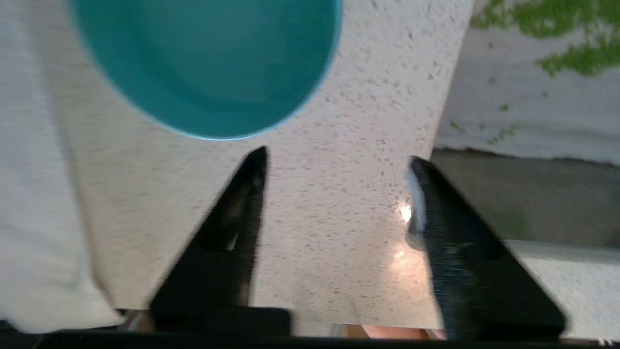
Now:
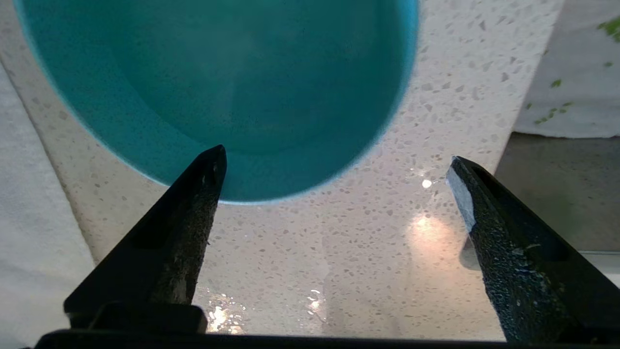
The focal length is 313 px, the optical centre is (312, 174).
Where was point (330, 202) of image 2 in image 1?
[293, 177]
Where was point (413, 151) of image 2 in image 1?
[362, 135]
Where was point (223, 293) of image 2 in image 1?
hidden
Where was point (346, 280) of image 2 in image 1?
[307, 255]
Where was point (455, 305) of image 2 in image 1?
[404, 286]
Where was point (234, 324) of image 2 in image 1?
hidden
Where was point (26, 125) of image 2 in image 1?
[46, 89]
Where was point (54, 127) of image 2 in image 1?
[68, 94]
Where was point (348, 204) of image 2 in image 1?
[309, 180]
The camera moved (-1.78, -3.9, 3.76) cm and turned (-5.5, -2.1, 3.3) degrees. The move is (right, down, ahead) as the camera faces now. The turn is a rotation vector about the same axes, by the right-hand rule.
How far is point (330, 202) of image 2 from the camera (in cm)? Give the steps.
Match in image 1: (293, 177)
Lens distortion: small
Corrected for the turn = (293, 177) rotated by (5.5, 2.1, -3.3) degrees = (304, 148)
Disparity in y = 148 - 202 = -54 px
Pixels from centre = 148 - 174 = -26 px
Depth = (focal length * move down - pixels from centre * move ahead) / disparity = (313 * (-3.9) - (-26) * 3.76) / (-54) = (-1220.7 - (-97.76)) / (-54) = -1122.94 / (-54) = 20.8 cm
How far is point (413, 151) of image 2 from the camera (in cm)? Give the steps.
Match in image 1: (362, 135)
Lens distortion: small
Corrected for the turn = (362, 135) rotated by (5.5, 2.1, -3.3) degrees = (372, 100)
Disparity in y = 100 - 151 = -51 px
Pixels from centre = 100 - 174 = -74 px
Depth = (focal length * move down - pixels from centre * move ahead) / disparity = (313 * (-3.9) - (-74) * 3.76) / (-51) = (-1220.7 - (-278.24)) / (-51) = -942.46 / (-51) = 18.5 cm
